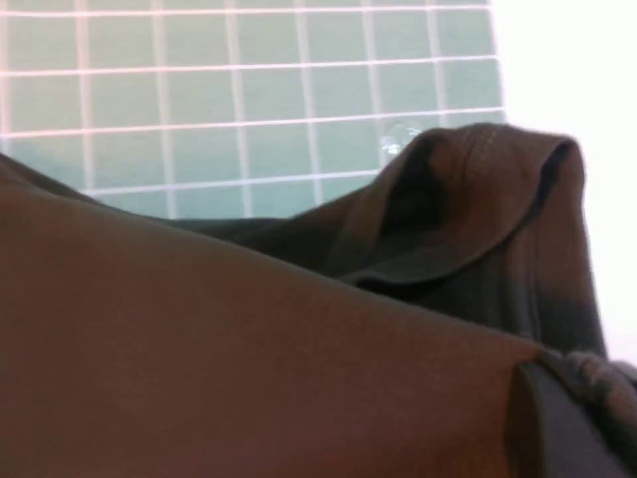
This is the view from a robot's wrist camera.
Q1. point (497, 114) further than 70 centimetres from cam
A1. No.

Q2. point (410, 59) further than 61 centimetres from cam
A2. No.

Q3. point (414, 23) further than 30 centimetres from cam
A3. Yes.

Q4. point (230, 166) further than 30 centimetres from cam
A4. Yes.

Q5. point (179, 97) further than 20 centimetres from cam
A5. Yes.

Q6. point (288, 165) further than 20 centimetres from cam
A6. Yes.

